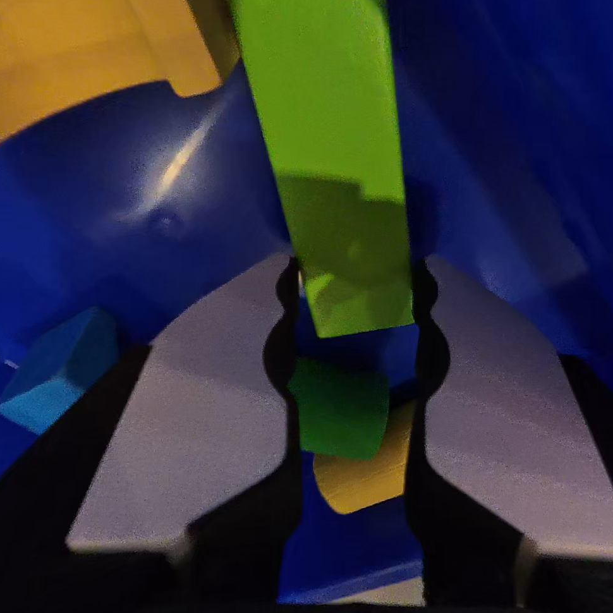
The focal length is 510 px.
In this picture, how far from the camera is the surface at <326, 215>? Use inches. Just the number.
=> 4.8
Which one's further back, the surface at <364, 349> or the surface at <426, 4>?
=> surface at <364, 349>
Which of these is closer to the viewer: the surface at <172, 291> or the surface at <220, 203>?
=> surface at <220, 203>
Quick check: how far is the surface at <172, 291> from the surface at <220, 203>? Use inches. Just the number.
=> 1.5
Depth to the surface at <510, 93>, please. Use inches. Just the number.
=> 3.9
What's the depth to the surface at <205, 333>? Use inches. Just the number.
=> 4.0
